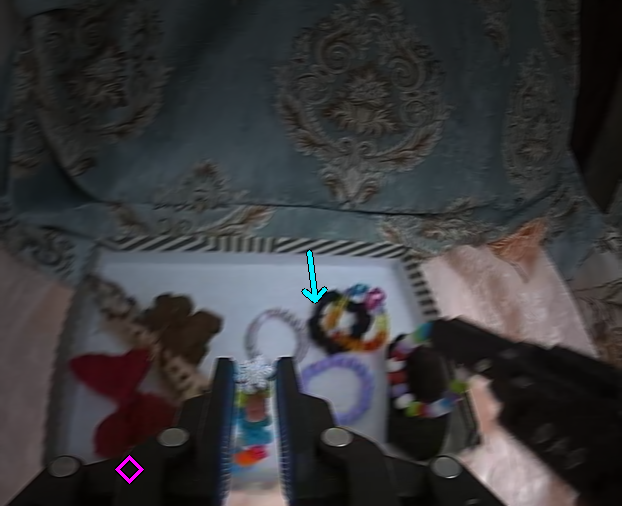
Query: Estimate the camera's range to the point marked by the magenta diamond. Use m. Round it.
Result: Around 0.06 meters
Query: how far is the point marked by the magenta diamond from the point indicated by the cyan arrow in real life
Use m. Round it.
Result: Around 0.29 meters
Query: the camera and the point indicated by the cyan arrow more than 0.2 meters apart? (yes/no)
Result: Yes
